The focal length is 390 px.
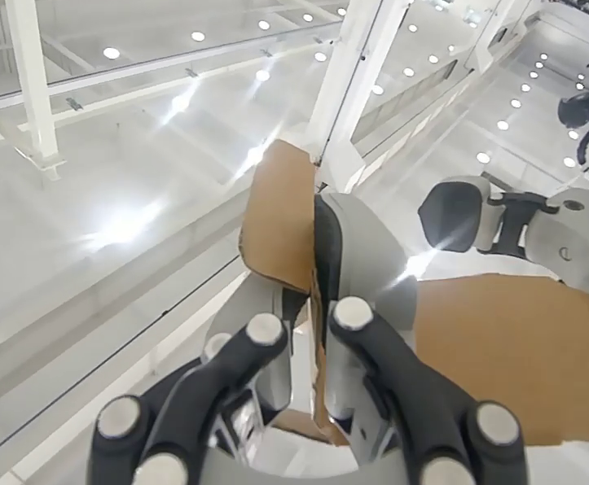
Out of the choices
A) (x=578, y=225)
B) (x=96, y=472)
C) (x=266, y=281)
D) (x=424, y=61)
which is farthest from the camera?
(x=424, y=61)

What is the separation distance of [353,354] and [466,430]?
2.5 cm

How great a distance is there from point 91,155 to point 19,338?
209.4 cm

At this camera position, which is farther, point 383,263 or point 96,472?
point 383,263

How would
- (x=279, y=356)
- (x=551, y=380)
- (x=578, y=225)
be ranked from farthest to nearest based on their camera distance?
(x=578, y=225)
(x=551, y=380)
(x=279, y=356)

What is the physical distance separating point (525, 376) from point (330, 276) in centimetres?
9.2

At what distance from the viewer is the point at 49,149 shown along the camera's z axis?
373.7 cm

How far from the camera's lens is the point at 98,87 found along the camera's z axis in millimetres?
4647

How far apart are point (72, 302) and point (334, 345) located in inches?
178.93

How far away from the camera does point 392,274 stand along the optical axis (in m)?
0.104

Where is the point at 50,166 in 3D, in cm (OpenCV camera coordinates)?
(-243.8, -77.0, 385.3)

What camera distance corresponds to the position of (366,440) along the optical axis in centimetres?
8.7

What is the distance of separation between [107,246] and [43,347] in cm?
117.5

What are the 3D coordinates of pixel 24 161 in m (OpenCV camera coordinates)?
(-2.946, -0.890, 4.167)

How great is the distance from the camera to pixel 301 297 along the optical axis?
114mm

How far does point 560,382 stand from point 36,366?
465.7 cm

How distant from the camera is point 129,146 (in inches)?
183.19

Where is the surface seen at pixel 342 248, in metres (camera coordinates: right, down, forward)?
(0.015, 0.001, 0.106)

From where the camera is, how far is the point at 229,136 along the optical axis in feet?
16.887

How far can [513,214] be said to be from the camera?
260 mm

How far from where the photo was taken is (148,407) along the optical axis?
0.257 feet

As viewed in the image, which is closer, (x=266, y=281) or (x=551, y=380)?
(x=266, y=281)
